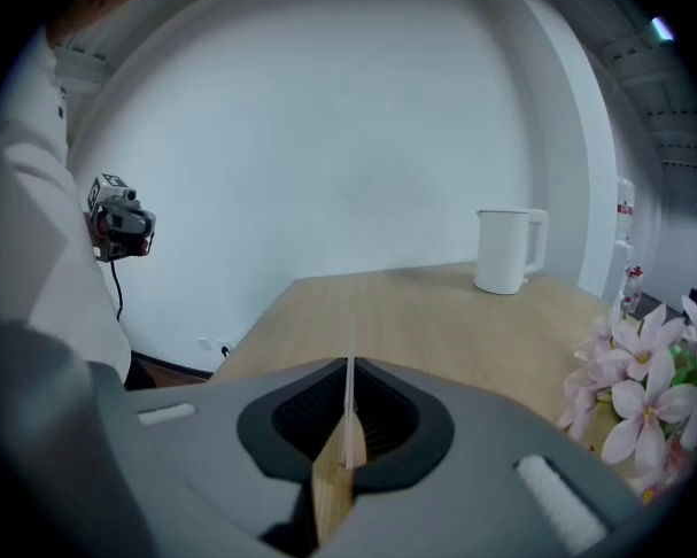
Given the spot at column 461, row 332 and the spot at column 242, row 279, return the one farther from the camera. Answer in a sentence. The spot at column 242, row 279 is farther.
Given the spot at column 265, row 268 and the spot at column 509, row 233, return the one farther from the camera. Answer in a sentence. The spot at column 265, row 268 is farther.
Given the spot at column 307, row 153 and the spot at column 320, row 327, return the one farther from the camera. Answer in a sentence. The spot at column 307, row 153 is farther.
How far apart are the spot at column 461, row 332 and the spot at column 407, row 187 in real space, point to point in millimeters? A rough figure will do. Tell me briefly. Close to 533 mm.
distance camera the spot at column 407, row 187
[millimeters] A rough figure will do. Answer in a sentence. I'd estimate 588 mm.
